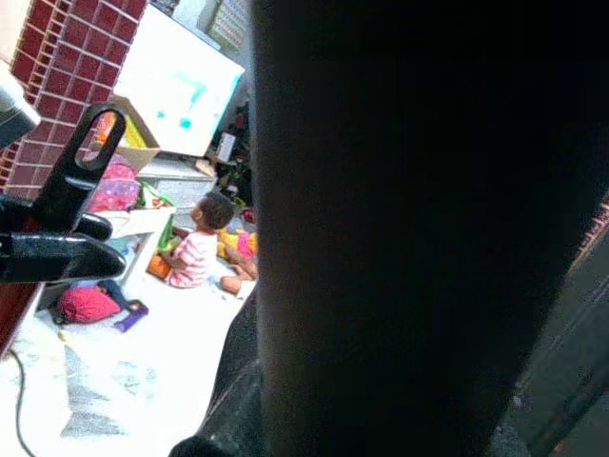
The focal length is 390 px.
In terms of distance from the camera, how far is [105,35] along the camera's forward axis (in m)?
0.758

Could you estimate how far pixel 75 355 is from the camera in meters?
1.124

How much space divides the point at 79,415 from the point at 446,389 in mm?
1180

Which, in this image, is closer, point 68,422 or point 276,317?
point 276,317

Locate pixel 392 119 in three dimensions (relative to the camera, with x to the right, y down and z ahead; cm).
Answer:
(1.3, -1.5, 5.7)

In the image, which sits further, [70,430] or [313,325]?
[70,430]

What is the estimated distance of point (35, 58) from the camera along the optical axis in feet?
2.227

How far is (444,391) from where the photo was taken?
65 mm

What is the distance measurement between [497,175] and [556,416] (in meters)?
0.595

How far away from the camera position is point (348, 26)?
0.180 feet

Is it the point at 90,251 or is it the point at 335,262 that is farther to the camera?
the point at 90,251

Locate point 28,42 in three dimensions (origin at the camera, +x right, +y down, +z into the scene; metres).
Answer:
(-0.484, -0.319, 0.678)

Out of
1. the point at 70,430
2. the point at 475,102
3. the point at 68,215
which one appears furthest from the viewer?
the point at 70,430

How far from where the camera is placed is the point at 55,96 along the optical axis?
0.737 metres

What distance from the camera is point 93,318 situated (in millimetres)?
1240

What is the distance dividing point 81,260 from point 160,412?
41.94 inches

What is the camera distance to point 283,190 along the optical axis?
0.206 feet

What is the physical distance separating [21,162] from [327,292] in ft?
2.928

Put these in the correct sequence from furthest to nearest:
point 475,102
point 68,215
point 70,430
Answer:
point 70,430 → point 68,215 → point 475,102

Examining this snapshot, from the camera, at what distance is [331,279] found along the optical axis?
0.207ft

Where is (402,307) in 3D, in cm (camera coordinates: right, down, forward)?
(1.6, 1.3, 6.1)

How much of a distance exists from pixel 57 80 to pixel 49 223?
2.184 feet
